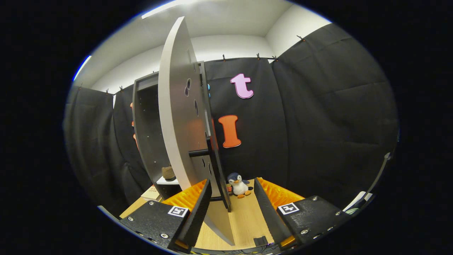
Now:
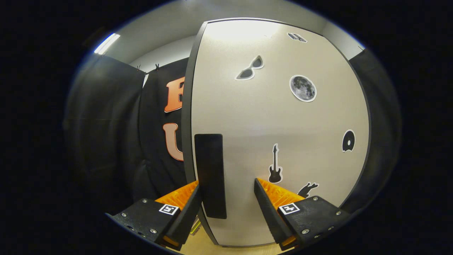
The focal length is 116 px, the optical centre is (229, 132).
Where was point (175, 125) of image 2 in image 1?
hidden
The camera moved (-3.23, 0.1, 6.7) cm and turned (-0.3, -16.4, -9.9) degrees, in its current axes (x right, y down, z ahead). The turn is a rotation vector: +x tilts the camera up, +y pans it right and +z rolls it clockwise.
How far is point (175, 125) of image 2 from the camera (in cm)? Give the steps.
Match in image 1: hidden, so can't triangulate
Depth by eye ~ 87.5 cm
